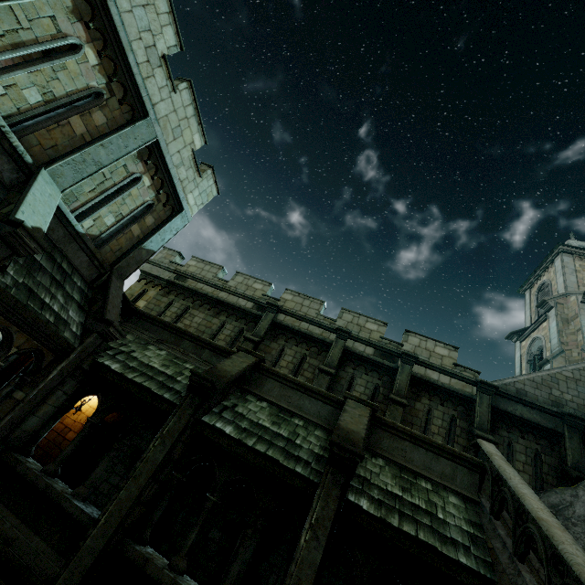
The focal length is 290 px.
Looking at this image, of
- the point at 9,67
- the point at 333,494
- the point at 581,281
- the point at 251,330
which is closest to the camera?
the point at 333,494

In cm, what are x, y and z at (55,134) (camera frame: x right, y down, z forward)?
(-556, -370, 686)

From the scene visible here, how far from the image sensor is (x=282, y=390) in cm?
852

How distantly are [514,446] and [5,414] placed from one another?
579 inches

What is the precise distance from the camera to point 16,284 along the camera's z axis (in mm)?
5934

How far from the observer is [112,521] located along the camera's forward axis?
538 centimetres

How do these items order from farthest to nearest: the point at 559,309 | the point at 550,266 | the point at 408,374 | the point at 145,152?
the point at 550,266, the point at 559,309, the point at 408,374, the point at 145,152

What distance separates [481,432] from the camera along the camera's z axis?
32.9 feet

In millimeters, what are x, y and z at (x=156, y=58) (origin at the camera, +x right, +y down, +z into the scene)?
(-3832, -6593, 8258)

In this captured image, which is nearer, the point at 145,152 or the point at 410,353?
the point at 145,152

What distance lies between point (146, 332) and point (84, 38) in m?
7.84

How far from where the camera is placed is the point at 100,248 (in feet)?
28.5

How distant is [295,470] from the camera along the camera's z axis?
20.0 ft

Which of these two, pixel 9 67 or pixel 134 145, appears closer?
pixel 9 67

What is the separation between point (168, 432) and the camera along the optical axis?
20.8 ft

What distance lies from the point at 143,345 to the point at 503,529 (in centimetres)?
979

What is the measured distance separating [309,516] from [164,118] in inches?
436

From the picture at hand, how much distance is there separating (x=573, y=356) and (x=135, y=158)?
23.6 meters

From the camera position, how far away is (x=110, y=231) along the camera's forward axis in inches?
347

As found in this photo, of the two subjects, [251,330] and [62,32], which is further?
[251,330]

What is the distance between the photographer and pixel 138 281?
1591 centimetres

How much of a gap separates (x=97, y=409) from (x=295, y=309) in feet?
28.6

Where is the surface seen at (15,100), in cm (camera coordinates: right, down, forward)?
(-574, -398, 605)
